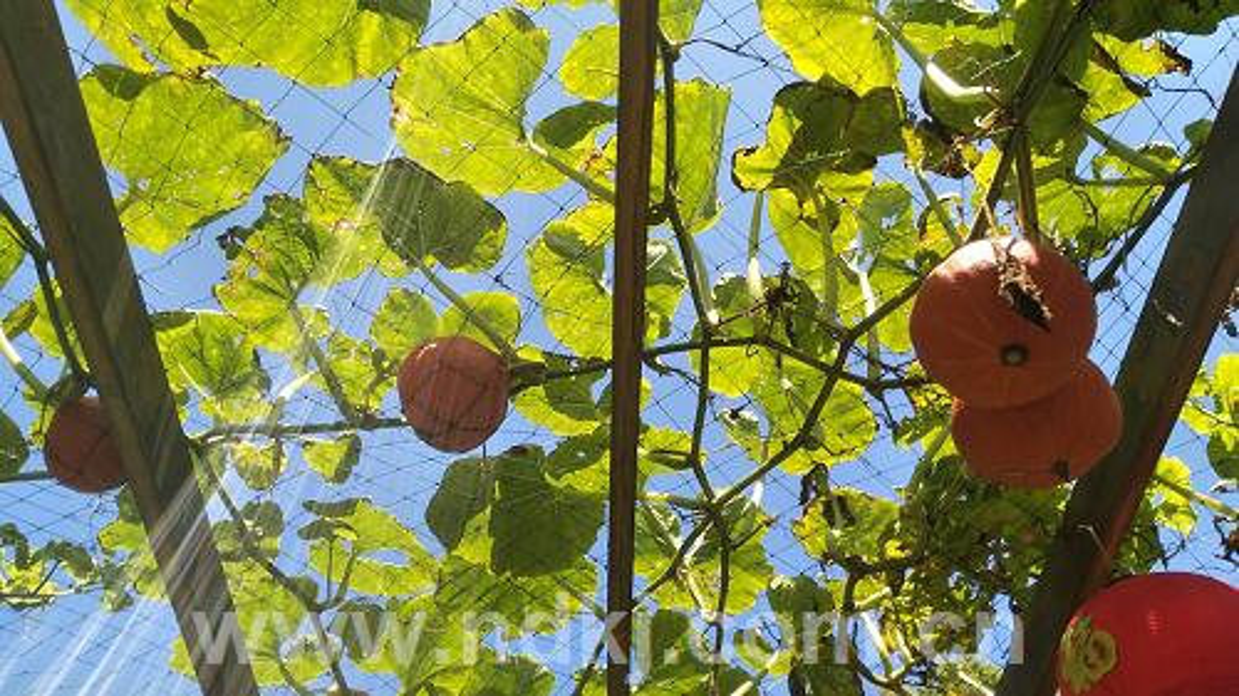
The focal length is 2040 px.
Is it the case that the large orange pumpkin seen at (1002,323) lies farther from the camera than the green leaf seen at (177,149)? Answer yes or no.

no

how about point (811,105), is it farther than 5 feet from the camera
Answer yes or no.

yes

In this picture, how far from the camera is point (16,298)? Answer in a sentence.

From the look of it, point (16,298) is 10.9 feet from the camera.

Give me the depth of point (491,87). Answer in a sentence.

Point (491,87) appears at a camera distance of 10.3 feet.

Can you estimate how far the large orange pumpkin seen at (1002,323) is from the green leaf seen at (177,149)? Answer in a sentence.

The segment joining the green leaf seen at (177,149) and the large orange pumpkin seen at (1002,323) has a length of 4.3 feet.

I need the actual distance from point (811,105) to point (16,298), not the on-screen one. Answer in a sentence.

The estimated distance from point (16,298) to point (811,105) is 4.4 feet.

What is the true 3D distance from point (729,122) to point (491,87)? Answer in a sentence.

The real-world distance between point (729,122) and point (491,87) is approximately 1.2 feet.

